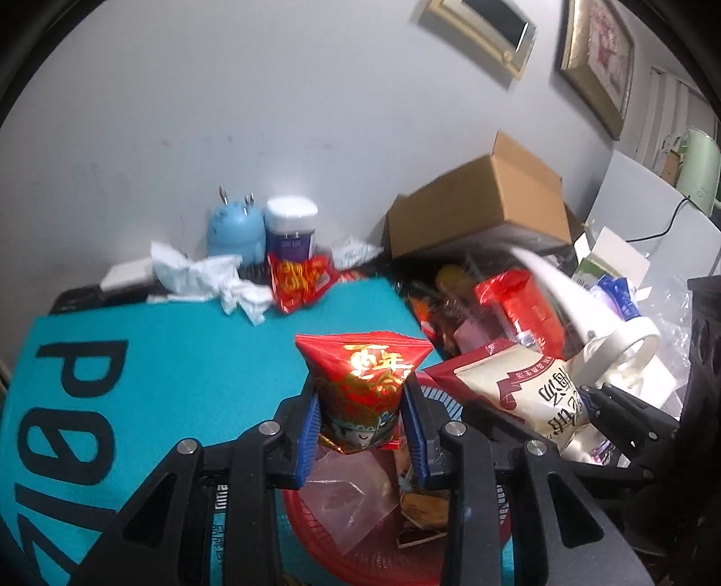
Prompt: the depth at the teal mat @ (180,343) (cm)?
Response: 26.1cm.

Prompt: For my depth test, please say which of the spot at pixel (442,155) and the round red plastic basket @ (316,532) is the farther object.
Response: The spot at pixel (442,155).

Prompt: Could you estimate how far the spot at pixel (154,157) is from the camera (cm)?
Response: 25.1cm.

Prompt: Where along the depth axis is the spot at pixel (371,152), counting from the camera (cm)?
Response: 37.6cm.

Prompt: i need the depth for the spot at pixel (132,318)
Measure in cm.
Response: 26.3cm.

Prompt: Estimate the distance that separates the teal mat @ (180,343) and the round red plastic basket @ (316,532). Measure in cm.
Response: 24.0cm.

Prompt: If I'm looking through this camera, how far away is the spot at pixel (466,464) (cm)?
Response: 6.1cm.

